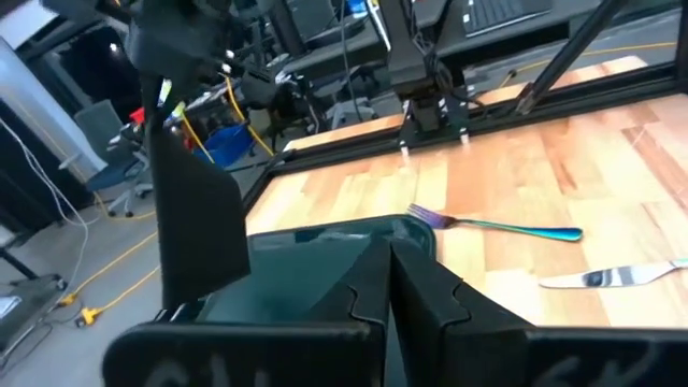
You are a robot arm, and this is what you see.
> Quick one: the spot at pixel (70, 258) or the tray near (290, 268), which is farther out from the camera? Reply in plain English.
When the tray near (290, 268) and the spot at pixel (70, 258) are compared by camera distance, the farther is the spot at pixel (70, 258).
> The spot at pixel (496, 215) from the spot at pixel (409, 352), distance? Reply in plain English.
The actual distance between the spot at pixel (496, 215) and the spot at pixel (409, 352) is close to 15.9 in.
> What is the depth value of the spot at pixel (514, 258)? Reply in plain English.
The spot at pixel (514, 258) lies at roughly 14.9 in from the camera.
